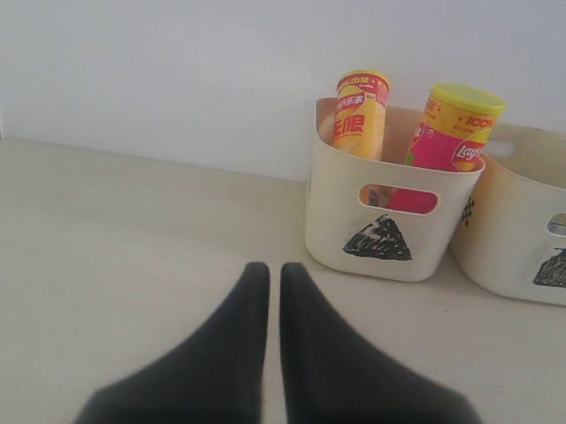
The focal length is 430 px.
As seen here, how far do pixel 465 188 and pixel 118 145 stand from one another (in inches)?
19.45

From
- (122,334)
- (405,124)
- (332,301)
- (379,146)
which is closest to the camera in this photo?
(122,334)

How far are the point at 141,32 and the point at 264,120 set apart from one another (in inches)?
7.97

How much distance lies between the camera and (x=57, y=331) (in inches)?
13.89

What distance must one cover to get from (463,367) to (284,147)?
0.38 meters

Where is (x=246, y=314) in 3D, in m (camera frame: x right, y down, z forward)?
(-0.007, 0.024, 0.084)

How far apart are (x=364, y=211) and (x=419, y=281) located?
113 millimetres

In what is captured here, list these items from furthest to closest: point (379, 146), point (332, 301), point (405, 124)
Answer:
point (405, 124) → point (379, 146) → point (332, 301)

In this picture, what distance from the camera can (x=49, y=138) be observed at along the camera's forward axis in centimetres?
66.6

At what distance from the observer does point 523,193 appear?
0.43m

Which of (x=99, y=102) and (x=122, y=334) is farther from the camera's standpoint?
(x=99, y=102)

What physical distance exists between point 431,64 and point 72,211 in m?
0.49

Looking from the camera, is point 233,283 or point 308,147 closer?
point 233,283

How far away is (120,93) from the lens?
630mm

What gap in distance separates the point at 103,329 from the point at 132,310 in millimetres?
29

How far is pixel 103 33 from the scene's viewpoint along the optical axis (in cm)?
59.3

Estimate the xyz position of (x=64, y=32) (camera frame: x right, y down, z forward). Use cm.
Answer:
(-29.4, -21.7, 59.5)

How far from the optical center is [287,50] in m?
0.59

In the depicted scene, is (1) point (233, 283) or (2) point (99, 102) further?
(2) point (99, 102)

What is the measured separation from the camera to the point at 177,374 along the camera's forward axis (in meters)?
0.06

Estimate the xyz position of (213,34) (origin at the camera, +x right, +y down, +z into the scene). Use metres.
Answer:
(-0.091, -0.212, 0.586)

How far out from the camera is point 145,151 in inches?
26.31

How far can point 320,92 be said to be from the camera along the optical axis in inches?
24.27
